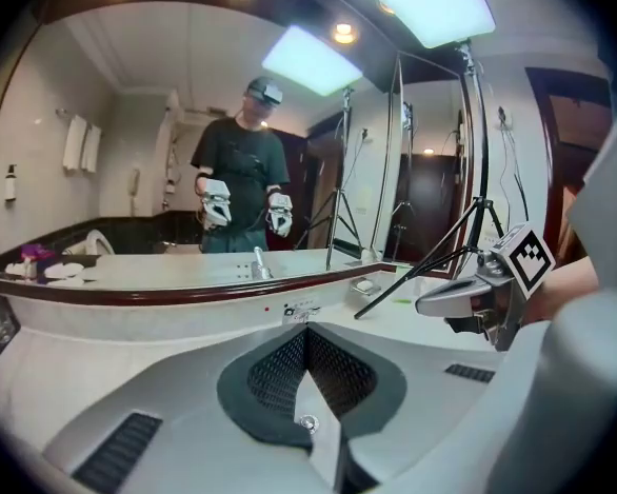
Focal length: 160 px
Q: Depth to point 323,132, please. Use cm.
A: Point 323,132 sits about 148.9 cm away.
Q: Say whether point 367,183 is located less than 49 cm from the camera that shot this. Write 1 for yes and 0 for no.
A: 0
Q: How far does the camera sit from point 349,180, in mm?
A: I'd estimate 1043 mm.
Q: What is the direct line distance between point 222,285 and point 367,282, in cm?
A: About 43.3 cm, straight-line.
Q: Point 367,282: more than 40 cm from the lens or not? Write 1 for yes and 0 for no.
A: 1
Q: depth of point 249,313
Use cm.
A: Looks like 34.6 cm.
